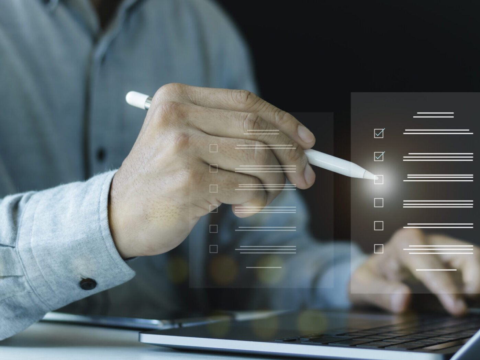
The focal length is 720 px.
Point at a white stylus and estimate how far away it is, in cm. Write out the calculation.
Location: (312, 155)
Edge pixels: (127, 95), (375, 178)
Apparent size = √((375 - 127)² + (178 - 95)²) = 262 px
Physical size ≈ 17.0 cm
Distance from the camera = focal length · physical size / apparent size = 720 · 17.0 / 262 = 46.7 cm
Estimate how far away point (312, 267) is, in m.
0.50
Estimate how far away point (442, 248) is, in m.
0.50
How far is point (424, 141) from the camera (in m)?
0.49
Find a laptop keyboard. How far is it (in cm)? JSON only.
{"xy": [398, 335], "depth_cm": 41.7}
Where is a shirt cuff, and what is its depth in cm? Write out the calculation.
Location: (69, 242)
Edge pixels: (64, 305), (77, 182)
Apparent size = √((77 - 64)² + (305 - 182)²) = 124 px
Physical size ≈ 8.1 cm
Distance from the camera = focal length · physical size / apparent size = 720 · 8.1 / 124 = 47.0 cm
